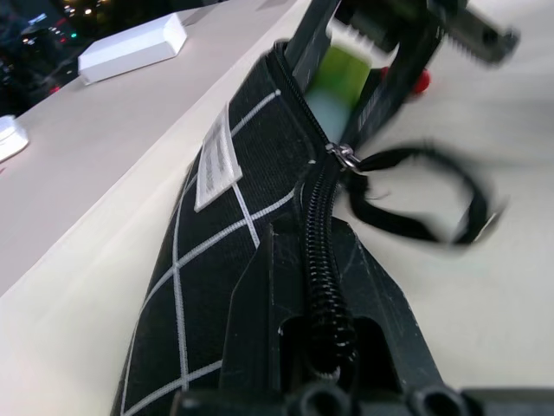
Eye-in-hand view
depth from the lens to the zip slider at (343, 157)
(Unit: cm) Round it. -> 11 centimeters
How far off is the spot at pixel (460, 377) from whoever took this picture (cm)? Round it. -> 12 centimeters
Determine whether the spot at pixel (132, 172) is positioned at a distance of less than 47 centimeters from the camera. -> yes
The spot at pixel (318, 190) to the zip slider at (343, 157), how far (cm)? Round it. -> 2 centimeters
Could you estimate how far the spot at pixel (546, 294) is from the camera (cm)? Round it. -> 14 centimeters
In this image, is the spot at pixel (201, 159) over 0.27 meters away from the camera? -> no
